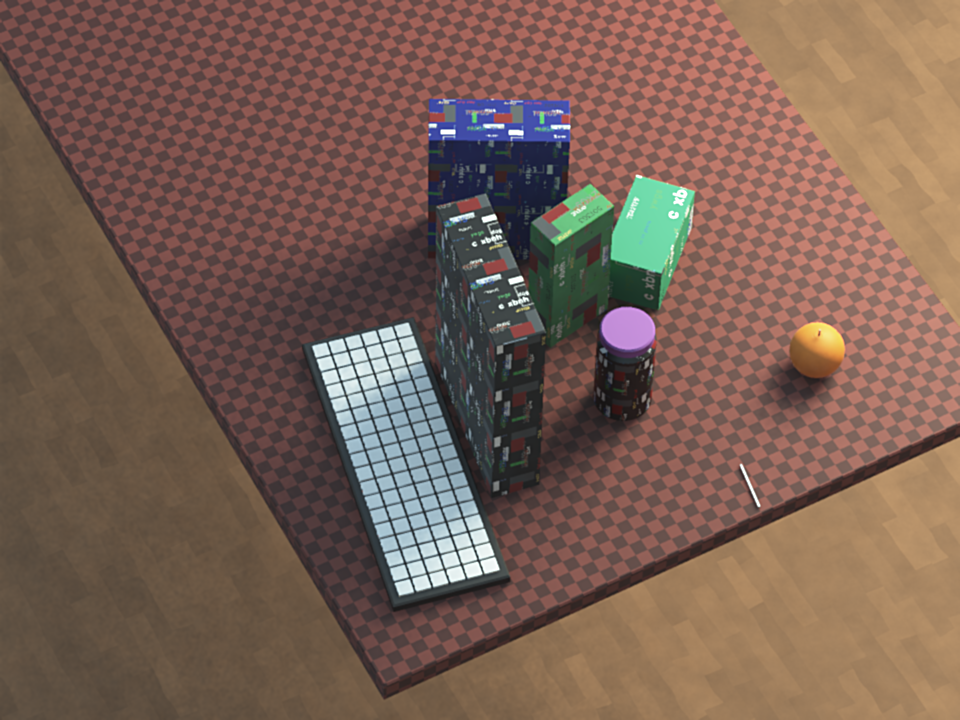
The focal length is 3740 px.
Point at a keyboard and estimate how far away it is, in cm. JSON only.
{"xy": [405, 464], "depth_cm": 405.8}
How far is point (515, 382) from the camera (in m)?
3.889
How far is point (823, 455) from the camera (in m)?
4.092
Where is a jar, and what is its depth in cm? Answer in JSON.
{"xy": [624, 364], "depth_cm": 402.1}
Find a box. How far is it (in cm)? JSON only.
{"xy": [499, 161], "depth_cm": 409.6}
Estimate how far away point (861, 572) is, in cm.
491.5
